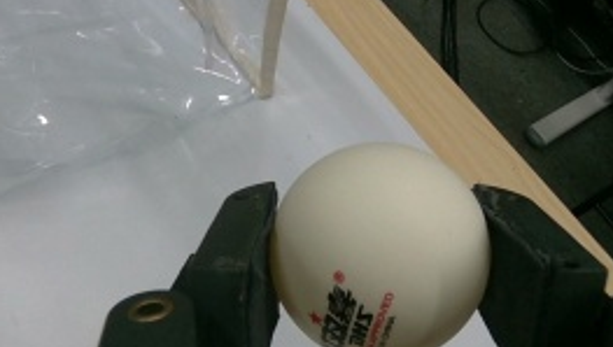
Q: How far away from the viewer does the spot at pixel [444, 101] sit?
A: ~18.1 in.
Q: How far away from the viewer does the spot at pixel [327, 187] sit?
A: ~3.2 in.
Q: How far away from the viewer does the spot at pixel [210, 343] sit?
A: ~2.8 in.
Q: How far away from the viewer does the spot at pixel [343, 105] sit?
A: ~15.8 in.
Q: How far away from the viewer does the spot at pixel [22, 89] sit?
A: ~13.3 in.
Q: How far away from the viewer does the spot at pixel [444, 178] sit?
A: ~3.3 in.
